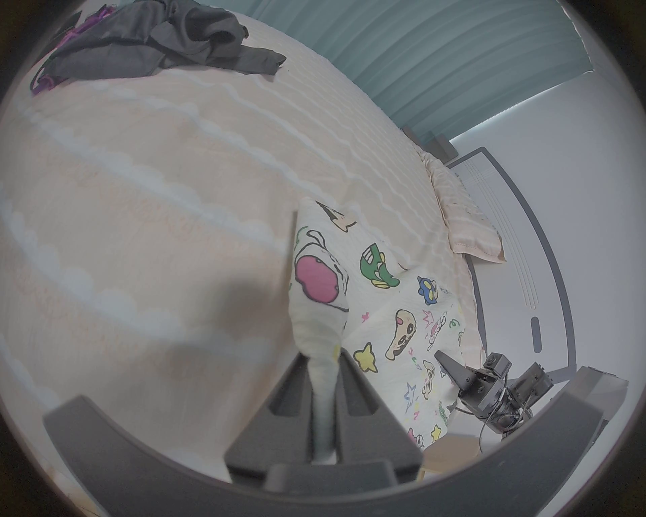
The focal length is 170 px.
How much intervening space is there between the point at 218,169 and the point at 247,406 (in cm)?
16.3

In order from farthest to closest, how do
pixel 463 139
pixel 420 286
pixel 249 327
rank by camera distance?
pixel 463 139 → pixel 420 286 → pixel 249 327

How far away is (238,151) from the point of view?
129mm

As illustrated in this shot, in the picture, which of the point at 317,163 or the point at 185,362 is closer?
the point at 185,362

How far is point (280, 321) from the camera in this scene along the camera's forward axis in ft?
0.361

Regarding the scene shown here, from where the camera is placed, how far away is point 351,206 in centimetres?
20.5

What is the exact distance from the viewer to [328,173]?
0.199 metres

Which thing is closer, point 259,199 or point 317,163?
point 259,199

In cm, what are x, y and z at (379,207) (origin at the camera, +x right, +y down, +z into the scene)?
(8.7, -7.9, 25.4)

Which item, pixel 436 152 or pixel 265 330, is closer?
pixel 265 330

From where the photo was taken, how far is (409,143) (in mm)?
831

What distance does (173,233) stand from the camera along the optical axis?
84 millimetres

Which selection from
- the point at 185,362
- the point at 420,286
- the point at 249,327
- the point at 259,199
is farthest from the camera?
the point at 420,286

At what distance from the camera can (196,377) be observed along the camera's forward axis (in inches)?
2.72

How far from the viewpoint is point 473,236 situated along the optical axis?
1.895 ft

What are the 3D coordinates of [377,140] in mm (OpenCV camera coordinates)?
(146, -316, 400)

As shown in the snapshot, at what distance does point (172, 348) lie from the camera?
67 millimetres

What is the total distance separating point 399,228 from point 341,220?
0.182m

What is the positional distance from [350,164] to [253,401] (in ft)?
0.961

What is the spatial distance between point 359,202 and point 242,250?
164mm

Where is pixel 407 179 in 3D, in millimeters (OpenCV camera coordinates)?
(245, -227, 443)

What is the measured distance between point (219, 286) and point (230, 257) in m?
0.019

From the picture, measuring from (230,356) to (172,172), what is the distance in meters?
0.127
